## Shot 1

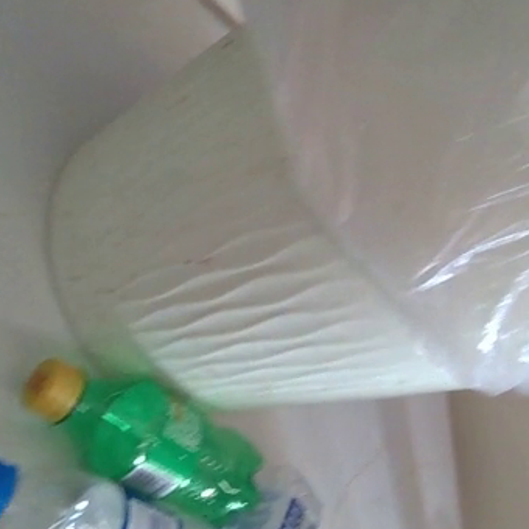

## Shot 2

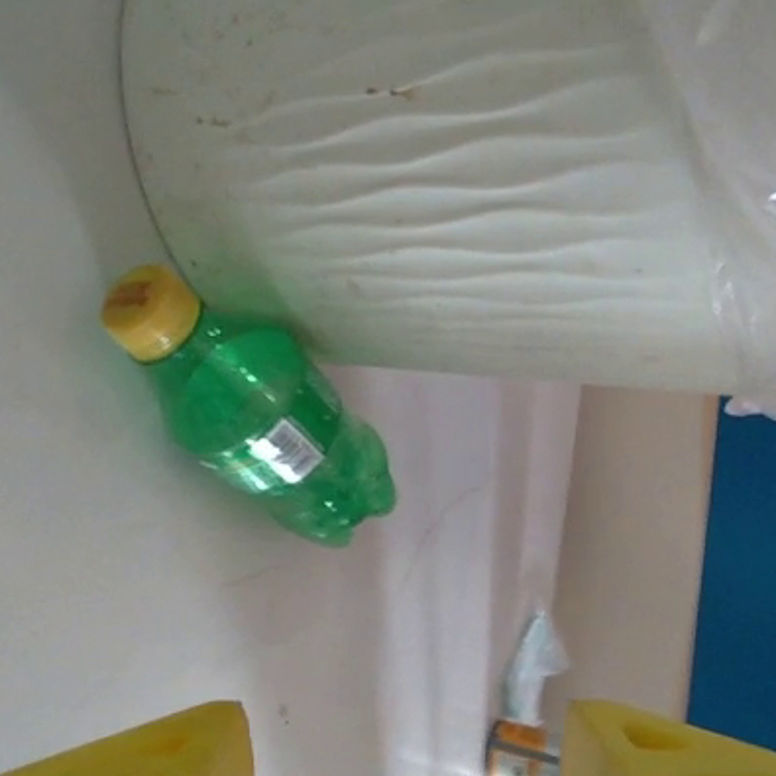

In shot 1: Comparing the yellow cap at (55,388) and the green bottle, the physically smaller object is the yellow cap.
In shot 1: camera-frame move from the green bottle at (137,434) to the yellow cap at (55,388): 3.6 cm left, 2.8 cm up and 2.1 cm back
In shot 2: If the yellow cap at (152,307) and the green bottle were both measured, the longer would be the green bottle.
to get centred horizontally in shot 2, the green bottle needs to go right.
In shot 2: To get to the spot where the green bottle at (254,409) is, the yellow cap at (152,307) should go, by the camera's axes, 2.9 cm right, 3.3 cm down and 2.7 cm forward.
